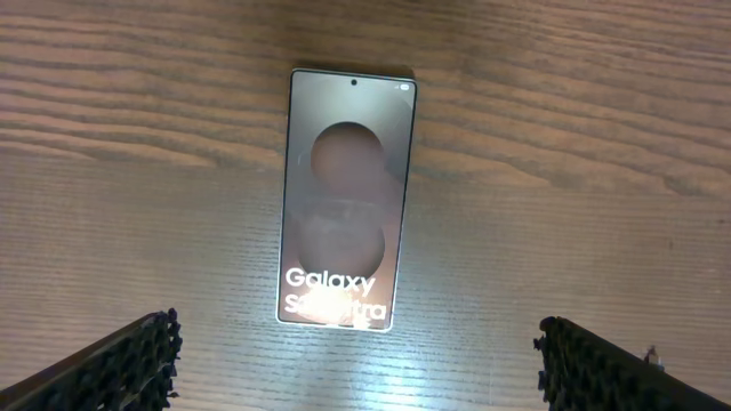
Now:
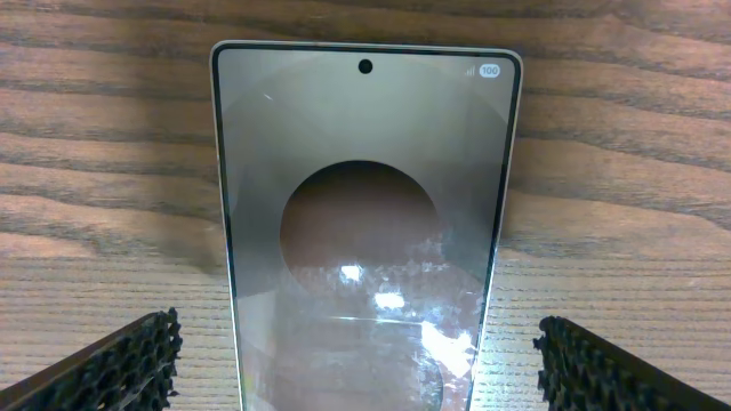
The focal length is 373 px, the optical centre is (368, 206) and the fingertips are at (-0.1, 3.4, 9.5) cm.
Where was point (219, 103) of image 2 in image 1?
[291, 94]
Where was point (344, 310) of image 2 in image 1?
[337, 197]
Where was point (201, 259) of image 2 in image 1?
[267, 171]
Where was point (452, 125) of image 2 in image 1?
[390, 110]
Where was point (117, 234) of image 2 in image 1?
[229, 156]
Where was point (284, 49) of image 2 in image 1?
[321, 73]
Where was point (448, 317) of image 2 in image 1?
[387, 202]
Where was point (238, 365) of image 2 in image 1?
[281, 232]
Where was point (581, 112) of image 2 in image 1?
[449, 110]
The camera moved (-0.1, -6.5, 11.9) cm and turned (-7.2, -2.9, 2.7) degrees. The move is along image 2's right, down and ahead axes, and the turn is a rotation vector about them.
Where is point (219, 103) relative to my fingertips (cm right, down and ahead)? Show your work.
Match in image 1: (291, 94)
Lens distortion: small
Corrected for the turn = (291, 94) rotated by (7.2, 2.9, -2.7) degrees = (301, 46)
Disparity in x = 301 − 219 = 82 px
Pixels from centre = 301 − 368 = -67 px
Depth = (focal length × move right − pixels from centre × move ahead) / disparity = (373 × (-0.1) − (-67) × 11.9) / 82 = (-37.3 − (-797.3)) / 82 = 760 / 82 = 9.3 cm
Right of the camera = (x − centre x) × depth / focal length = (219 − 368) × 9.3 / 373 = -3.7 cm
Down from the camera = (y − centre y) × depth / focal length = (103 − 206) × 9.3 / 373 = -2.6 cm
From the fingertips = (right, down, depth) − fingertips = (-3.7, -2.6, 9.3) − (-0.1, 3.4, 9.5) = (-3.6, -6.0, -0.2) cm
Between the fingers? no
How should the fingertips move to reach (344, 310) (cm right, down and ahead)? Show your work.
Match in image 1: (337, 197)
Lens distortion: small
Corrected for the turn = (337, 197) rotated by (7.2, 2.9, -2.7) degrees = (354, 151)
Disparity in y = 151 − 310 = -159 px
Pixels from centre = 151 − 206 = -55 px
Depth = (focal length × move down − pixels from centre × move ahead) / disparity = (373 × (-6.5) − (-55) × 11.9) / (-159) = (-2424.5 − (-654.5)) / (-159) = -1770 / (-159) = 11.1 cm
Right of the camera = (x − centre x) × depth / focal length = (344 − 368) × 11.1 / 373 = -0.7 cm
Down from the camera = (y − centre y) × depth / focal length = (310 − 206) × 11.1 / 373 = 3.1 cm
From the fingertips = (right, down, depth) − fingertips = (-0.7, 3.1, 11.1) − (-0.1, 3.4, 9.5) = (-0.6, -0.3, 1.6) cm
Between the fingers? no
